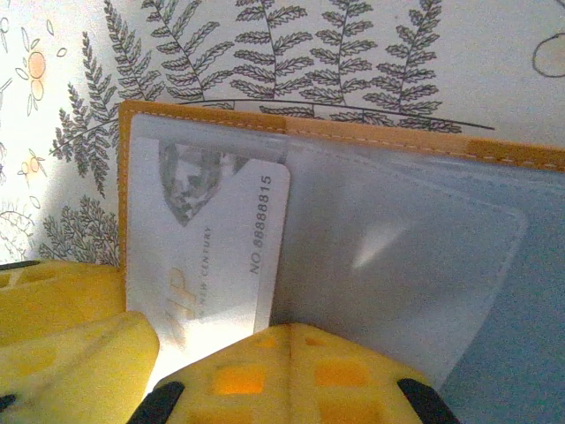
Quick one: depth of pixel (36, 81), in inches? 5.8 in or so.
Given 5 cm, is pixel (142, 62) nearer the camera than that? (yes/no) No.
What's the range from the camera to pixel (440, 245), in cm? I'd estimate 7.4 cm.
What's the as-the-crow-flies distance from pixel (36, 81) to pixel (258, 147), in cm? Straight line: 12.2 cm.
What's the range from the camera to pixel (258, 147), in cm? The depth is 9.0 cm.
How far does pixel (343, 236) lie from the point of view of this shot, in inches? Roughly 3.3 in from the viewpoint.
